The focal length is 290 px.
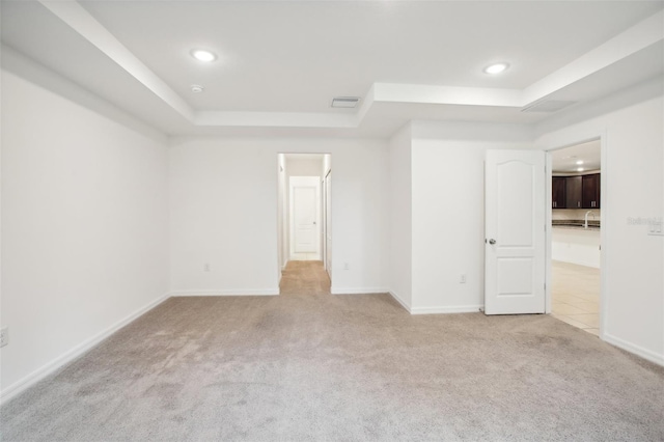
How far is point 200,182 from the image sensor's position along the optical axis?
4340 millimetres

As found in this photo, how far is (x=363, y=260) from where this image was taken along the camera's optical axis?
4.53 m

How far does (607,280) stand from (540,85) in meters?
2.02

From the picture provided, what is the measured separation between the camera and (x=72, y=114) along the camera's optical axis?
2.52 m

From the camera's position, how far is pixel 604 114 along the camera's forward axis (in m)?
2.82

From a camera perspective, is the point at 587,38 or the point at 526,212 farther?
the point at 526,212

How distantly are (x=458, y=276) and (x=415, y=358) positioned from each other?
154 centimetres

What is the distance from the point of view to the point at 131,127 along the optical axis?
11.1 feet

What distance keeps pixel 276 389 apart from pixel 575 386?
2137 mm

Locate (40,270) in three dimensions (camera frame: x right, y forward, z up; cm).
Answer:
(-222, 221, -38)

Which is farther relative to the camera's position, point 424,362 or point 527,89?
point 527,89

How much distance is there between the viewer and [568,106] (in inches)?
121

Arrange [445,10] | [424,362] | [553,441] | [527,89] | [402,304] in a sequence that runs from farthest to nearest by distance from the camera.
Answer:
[402,304]
[527,89]
[424,362]
[445,10]
[553,441]

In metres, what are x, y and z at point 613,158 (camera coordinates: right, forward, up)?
(2.67, 2.73, 0.59)

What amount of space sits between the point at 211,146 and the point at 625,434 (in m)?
4.97

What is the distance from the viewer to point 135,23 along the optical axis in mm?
2002

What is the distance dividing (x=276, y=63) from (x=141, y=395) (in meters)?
2.77

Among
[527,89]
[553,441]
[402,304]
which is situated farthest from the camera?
[402,304]

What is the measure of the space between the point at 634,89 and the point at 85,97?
4967mm

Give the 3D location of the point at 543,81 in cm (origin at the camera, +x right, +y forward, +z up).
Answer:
(209, 286, 138)

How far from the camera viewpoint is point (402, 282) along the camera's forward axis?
13.0 feet

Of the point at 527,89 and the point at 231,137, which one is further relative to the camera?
the point at 231,137

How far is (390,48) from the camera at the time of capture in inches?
92.3
